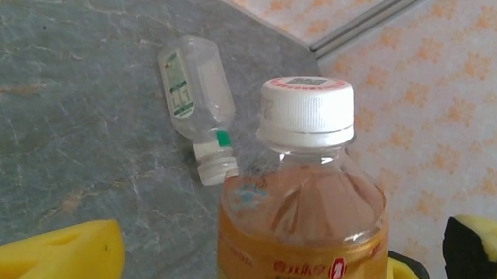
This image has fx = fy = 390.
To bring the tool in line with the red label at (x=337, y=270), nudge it right.
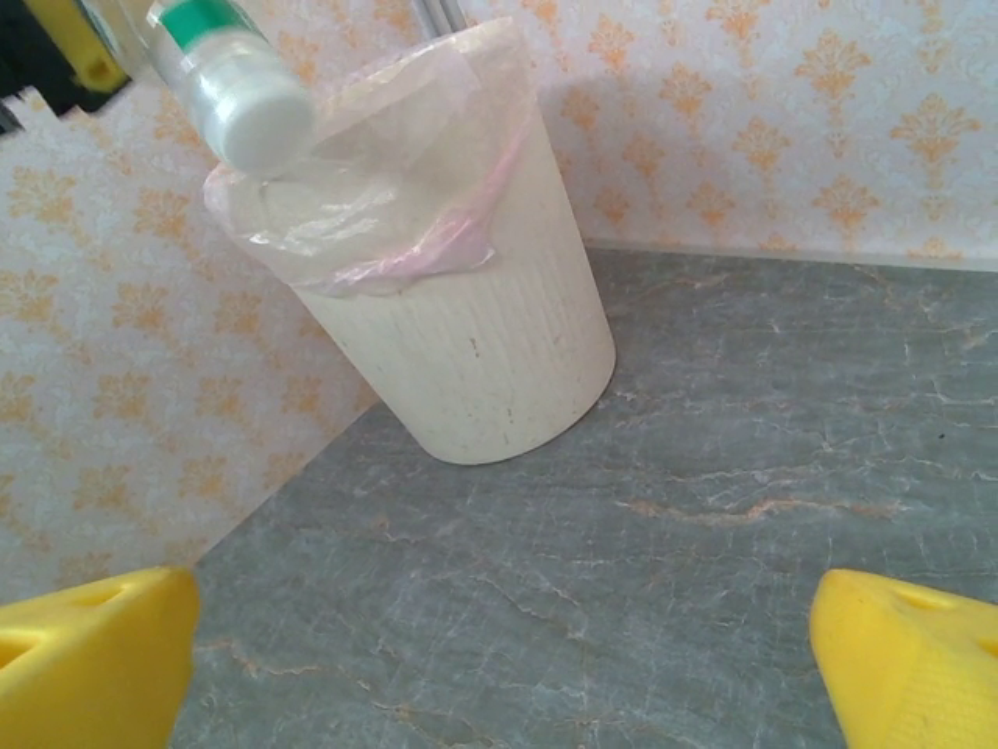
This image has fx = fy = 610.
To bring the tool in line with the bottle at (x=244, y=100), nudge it left.
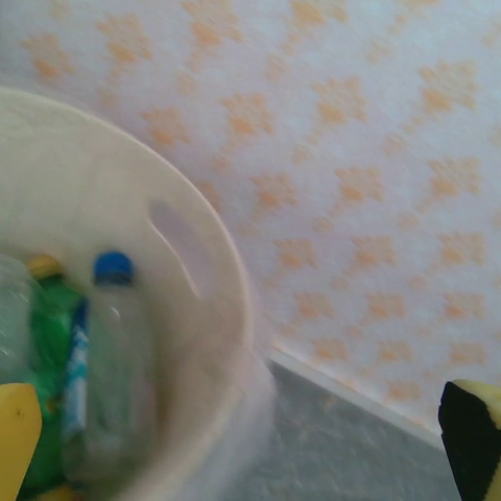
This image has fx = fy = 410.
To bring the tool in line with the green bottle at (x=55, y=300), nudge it left.
